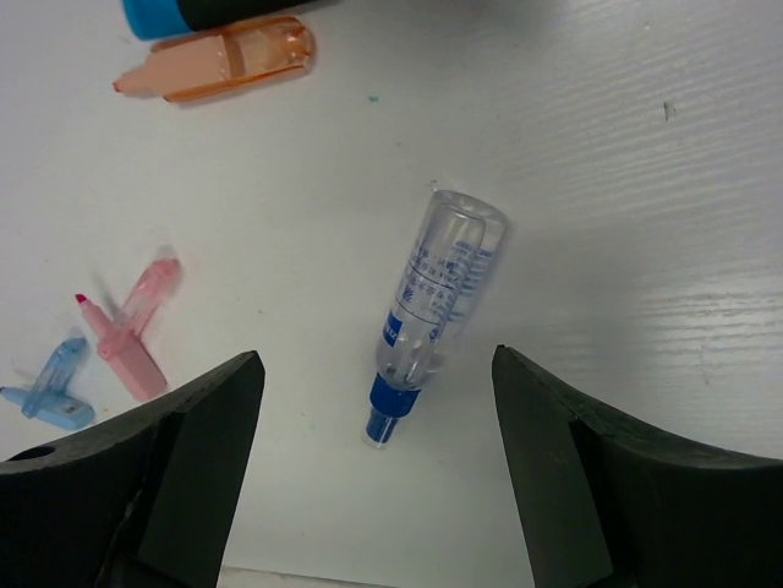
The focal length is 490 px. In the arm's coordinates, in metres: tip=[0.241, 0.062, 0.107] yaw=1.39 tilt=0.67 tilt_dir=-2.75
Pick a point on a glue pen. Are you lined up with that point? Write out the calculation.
Glue pen: at (434, 300)
Where the gripper would land if it went straight down: (433, 306)
Error right in the picture ≈ 0.001 m
Error up in the picture ≈ 0.002 m
Picture right, in the arm's axes = (cos(yaw), sin(yaw)) = (cos(1.39), sin(1.39)) = (0.180, 0.984)
Picture up, in the arm's axes = (-sin(yaw), cos(yaw)) = (-0.984, 0.180)
Move = error right * picture right + error up * picture up = 0.001 * (0.180, 0.984) + 0.002 * (-0.984, 0.180) = (-0.002, 0.001) m
New position = tip + move = (0.241, 0.062) + (-0.002, 0.001) = (0.239, 0.063) m
Distance to move = sqrt((-0.002)^2 + 0.001^2) = 0.002 m
Lined up (within 0.02 m)? 0.002 < 0.02, so yes
